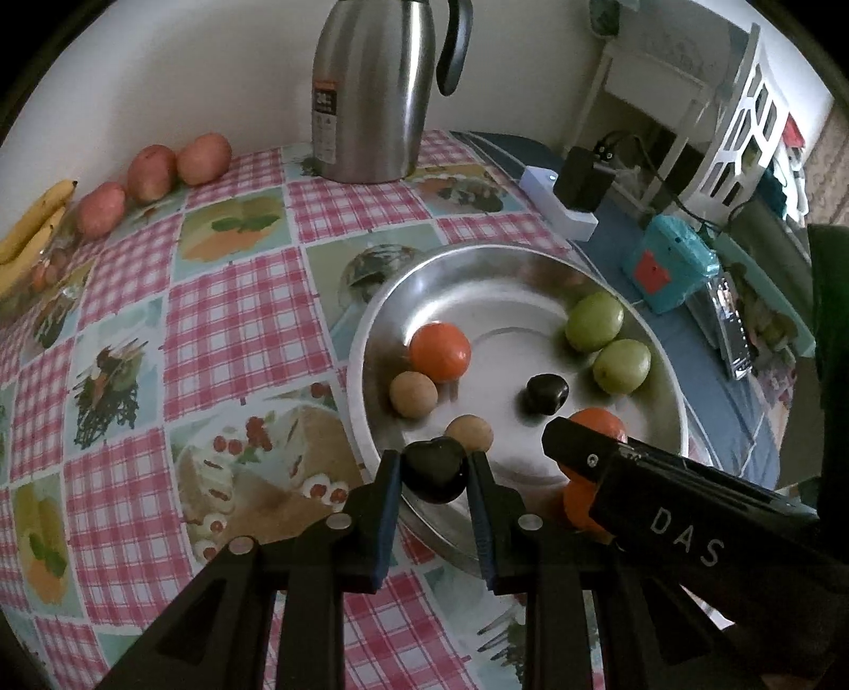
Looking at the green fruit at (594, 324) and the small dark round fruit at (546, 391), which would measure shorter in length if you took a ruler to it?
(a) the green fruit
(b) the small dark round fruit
b
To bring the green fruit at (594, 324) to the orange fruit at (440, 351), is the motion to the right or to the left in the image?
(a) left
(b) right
a
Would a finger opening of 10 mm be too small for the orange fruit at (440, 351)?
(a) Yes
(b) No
a
